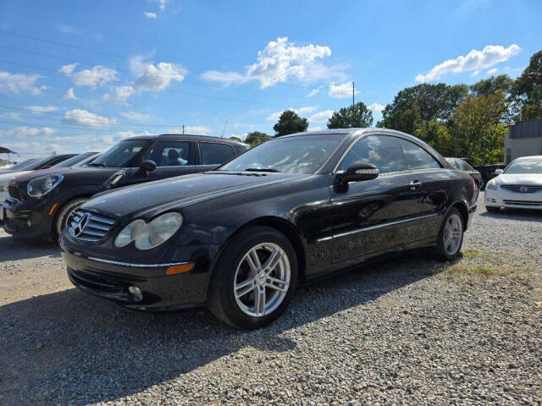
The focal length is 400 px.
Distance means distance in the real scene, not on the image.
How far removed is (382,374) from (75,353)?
1887mm

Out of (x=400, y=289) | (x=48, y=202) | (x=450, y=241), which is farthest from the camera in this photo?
(x=48, y=202)

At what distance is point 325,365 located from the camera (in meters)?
2.35

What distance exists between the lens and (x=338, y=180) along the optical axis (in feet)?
10.9

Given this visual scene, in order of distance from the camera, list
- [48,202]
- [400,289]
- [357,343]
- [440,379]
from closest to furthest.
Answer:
[440,379], [357,343], [400,289], [48,202]

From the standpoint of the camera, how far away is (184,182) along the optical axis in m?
3.38

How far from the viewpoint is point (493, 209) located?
966 centimetres

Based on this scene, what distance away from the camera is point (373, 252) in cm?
362

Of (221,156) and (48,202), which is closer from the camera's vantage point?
(48,202)

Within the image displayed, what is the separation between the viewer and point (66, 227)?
130 inches

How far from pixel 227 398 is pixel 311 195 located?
5.29 feet

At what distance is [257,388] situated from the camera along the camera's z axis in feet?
6.97

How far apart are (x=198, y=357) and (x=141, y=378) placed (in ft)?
1.21

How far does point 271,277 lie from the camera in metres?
2.93

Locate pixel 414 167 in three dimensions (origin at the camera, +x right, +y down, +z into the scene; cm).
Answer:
(154, -39, 424)

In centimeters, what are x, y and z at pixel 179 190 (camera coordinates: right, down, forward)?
(-70, -9, 303)

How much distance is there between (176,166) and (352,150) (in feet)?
11.6

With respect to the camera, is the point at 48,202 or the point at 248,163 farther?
the point at 48,202

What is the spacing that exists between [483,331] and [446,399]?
0.99 m

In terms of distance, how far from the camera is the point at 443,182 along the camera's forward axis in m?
4.43

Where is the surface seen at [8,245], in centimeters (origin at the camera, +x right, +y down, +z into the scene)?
(-404, 66, 607)

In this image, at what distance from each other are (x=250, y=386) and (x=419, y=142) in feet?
11.4

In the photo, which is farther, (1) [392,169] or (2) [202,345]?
(1) [392,169]
